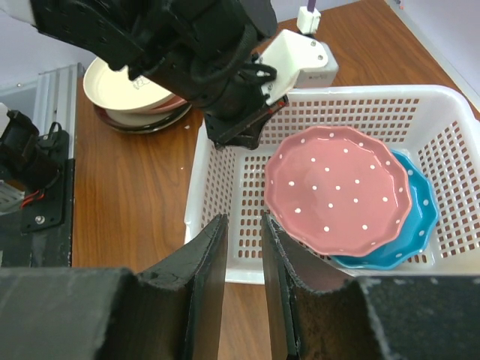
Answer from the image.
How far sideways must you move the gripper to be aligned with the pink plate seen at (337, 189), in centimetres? About 12.9 centimetres to the right, I think.
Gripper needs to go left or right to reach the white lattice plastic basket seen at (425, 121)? Pretty sure it's right.
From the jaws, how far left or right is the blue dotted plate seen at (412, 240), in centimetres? Should be 21.7 centimetres to the right.
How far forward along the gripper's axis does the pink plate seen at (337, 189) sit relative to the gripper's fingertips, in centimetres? The pink plate seen at (337, 189): 17.7 centimetres.
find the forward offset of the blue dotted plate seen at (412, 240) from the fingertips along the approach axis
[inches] Something like 4.1 inches.
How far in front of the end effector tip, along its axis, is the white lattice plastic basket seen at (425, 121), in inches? Around 9.9 inches to go.
